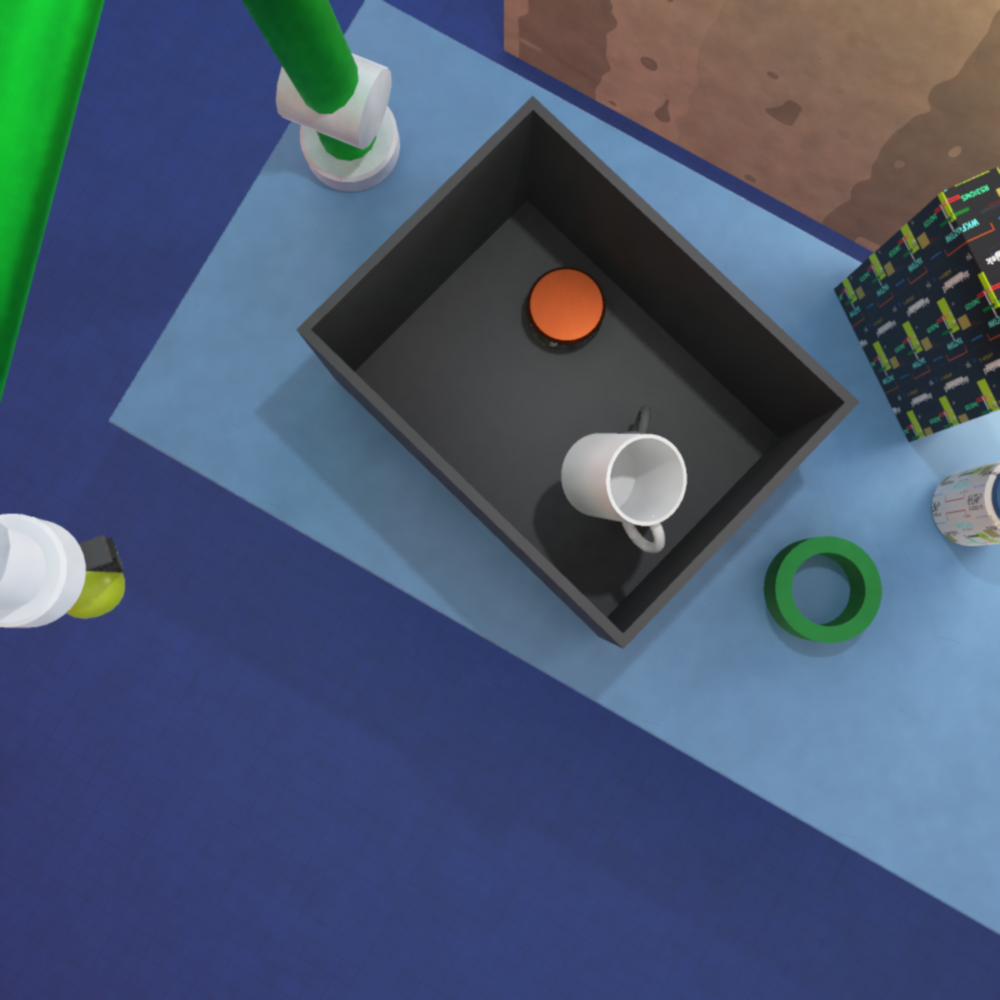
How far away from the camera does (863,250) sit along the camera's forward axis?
1822 millimetres

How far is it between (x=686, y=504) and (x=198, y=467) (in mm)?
531

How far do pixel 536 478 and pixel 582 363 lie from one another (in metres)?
0.136

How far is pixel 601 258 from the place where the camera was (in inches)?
43.53

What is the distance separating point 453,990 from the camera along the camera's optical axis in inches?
67.45

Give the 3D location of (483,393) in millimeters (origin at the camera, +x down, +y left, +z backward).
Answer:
(-116, 18, -1126)

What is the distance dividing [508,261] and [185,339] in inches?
14.39

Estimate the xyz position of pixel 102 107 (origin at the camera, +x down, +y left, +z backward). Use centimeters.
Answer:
(-70.1, 71.0, -184.5)

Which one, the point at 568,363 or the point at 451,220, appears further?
the point at 568,363

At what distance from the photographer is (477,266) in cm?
113.9

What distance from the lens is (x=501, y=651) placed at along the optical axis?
5.779 feet

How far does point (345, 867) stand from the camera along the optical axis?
1.731 meters

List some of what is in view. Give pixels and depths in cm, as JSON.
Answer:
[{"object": "can", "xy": [565, 308], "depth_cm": 109.9}, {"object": "box", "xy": [935, 310], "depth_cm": 95.1}]

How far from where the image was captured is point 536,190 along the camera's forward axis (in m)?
1.095

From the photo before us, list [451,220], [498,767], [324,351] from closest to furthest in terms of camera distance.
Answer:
[324,351]
[451,220]
[498,767]

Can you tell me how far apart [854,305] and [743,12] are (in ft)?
1.783

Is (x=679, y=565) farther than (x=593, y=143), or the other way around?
(x=593, y=143)

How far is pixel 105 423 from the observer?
5.893ft
